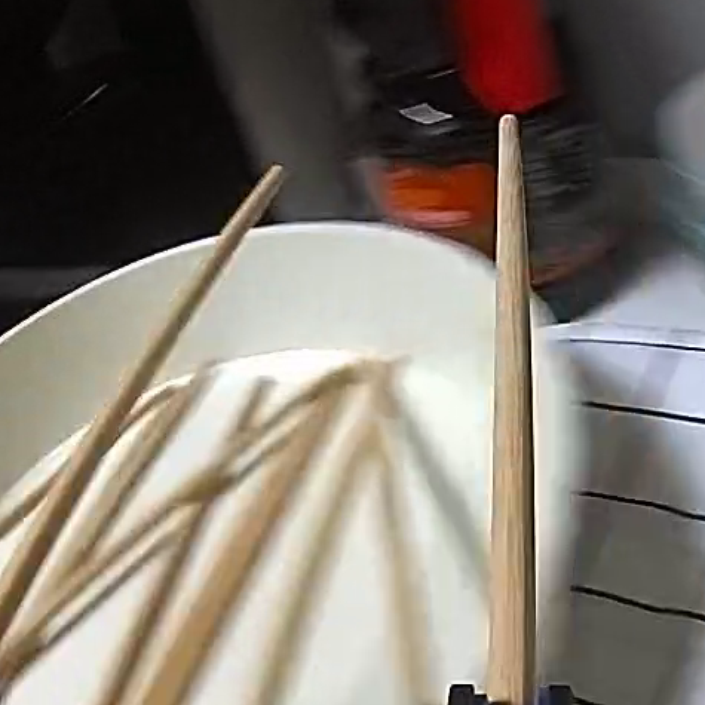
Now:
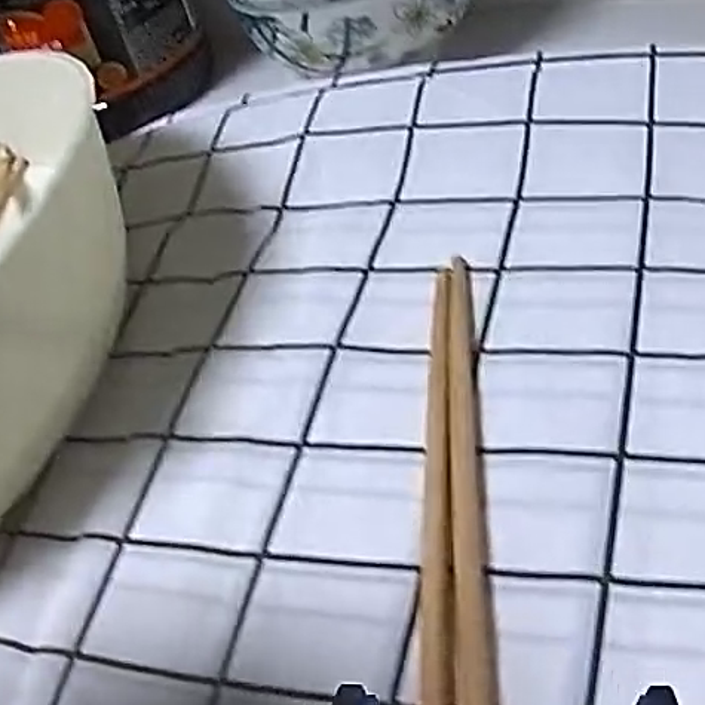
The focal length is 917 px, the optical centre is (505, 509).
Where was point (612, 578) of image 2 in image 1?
out of view
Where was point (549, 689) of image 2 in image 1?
out of view
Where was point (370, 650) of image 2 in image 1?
out of view
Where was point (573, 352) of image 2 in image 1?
out of view
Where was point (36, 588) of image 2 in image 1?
out of view
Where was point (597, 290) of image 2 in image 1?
out of view
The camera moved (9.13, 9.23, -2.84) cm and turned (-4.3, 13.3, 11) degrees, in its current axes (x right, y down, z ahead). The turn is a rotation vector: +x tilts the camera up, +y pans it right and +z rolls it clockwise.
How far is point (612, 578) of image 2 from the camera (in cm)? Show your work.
Match in image 1: out of view, so can't triangulate
Estimated depth ≈ 22.8 cm
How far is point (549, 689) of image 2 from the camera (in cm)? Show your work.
Match in image 1: out of view, so can't triangulate
Estimated depth ≈ 21.3 cm
